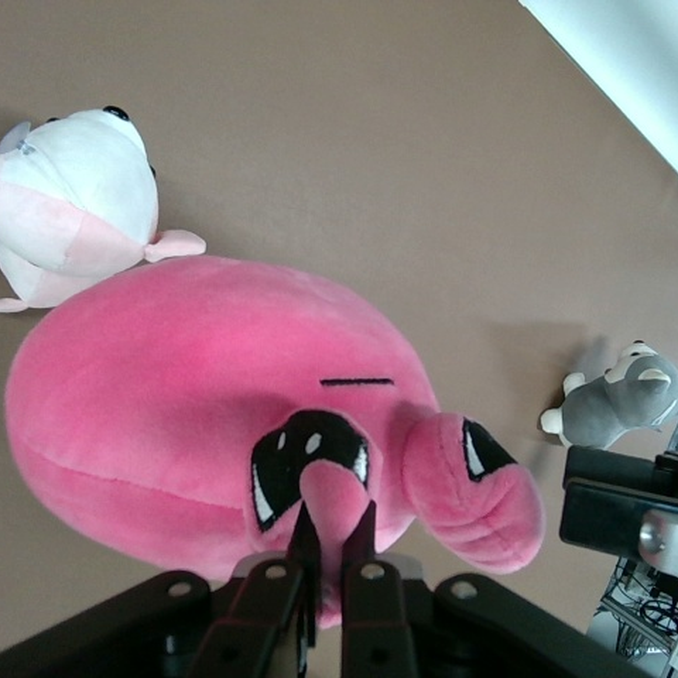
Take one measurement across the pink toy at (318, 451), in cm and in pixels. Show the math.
Real size ≈ 19.2 cm
Endpoints: (24, 342), (542, 534)
Apparent size = √((542 - 24)² + (534 - 342)²) = 552 px
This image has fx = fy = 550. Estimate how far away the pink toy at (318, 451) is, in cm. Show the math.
Depth = focal length × real size / apparent size = 550 × 19.2 / 552 = 19.1 cm
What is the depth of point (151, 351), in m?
0.191
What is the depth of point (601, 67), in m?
0.757
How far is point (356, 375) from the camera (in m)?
0.200
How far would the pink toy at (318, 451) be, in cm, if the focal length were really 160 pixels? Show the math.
Depth = focal length × real size / apparent size = 160 × 19.2 / 552 = 5.6 cm
